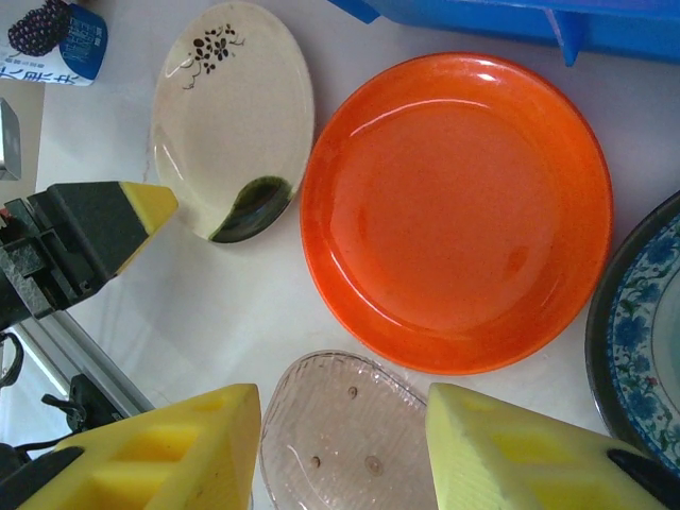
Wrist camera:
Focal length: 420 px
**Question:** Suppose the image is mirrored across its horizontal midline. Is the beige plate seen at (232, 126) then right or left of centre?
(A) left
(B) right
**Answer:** (A)

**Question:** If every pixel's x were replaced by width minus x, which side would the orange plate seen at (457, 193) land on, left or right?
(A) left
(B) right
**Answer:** (A)

